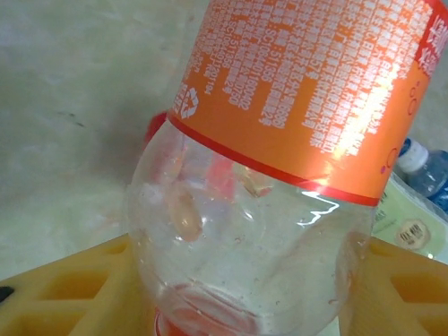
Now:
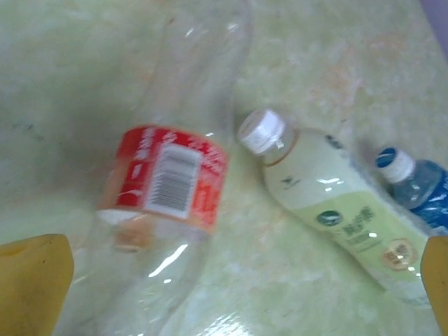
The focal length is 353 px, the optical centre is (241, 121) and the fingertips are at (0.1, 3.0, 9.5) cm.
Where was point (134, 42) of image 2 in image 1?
[161, 40]
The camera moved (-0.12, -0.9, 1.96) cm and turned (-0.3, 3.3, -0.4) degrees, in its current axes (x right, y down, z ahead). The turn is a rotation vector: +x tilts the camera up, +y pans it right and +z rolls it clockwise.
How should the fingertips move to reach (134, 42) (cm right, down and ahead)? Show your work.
Same point in image 1: (161, 40)
Lens distortion: small
With the camera's turn undone = (161, 40) rotated by (0.3, -3.3, 0.4) degrees = (140, 36)
Disparity in x = 140 - 134 = 6 px, too small to triangulate
Depth ≈ 24.6 cm
Right of the camera = (x - centre x) * depth / focal length = (134 - 241) * 24.6 / 353 = -7.5 cm
Down from the camera = (y - centre y) * depth / focal length = (42 - 121) * 24.6 / 353 = -5.5 cm
From the fingertips = (right, down, depth) - fingertips = (-7.5, -5.5, 24.6) - (0.1, 3.0, 9.5) = (-7.6, -8.5, 15.1) cm
Between the fingers? no
